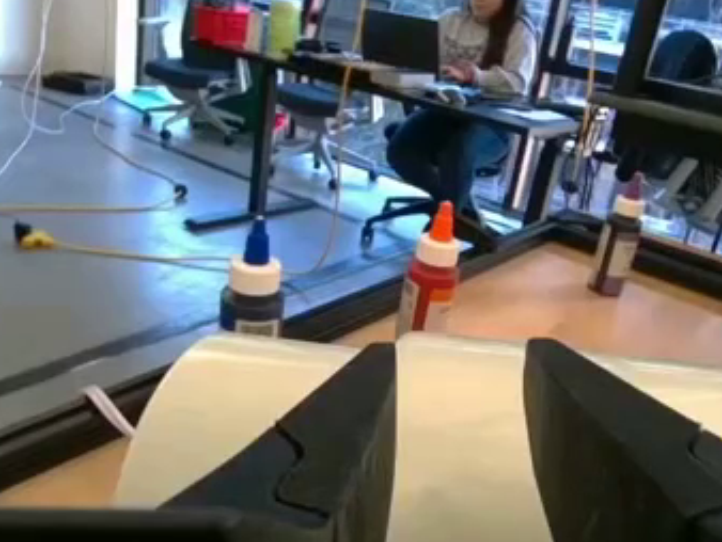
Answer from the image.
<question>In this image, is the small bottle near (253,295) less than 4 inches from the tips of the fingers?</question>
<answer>No.</answer>
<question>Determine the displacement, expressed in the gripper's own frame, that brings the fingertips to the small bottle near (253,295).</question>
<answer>Left: 3.2 inches, down: 3.6 inches, forward: 9.5 inches.</answer>
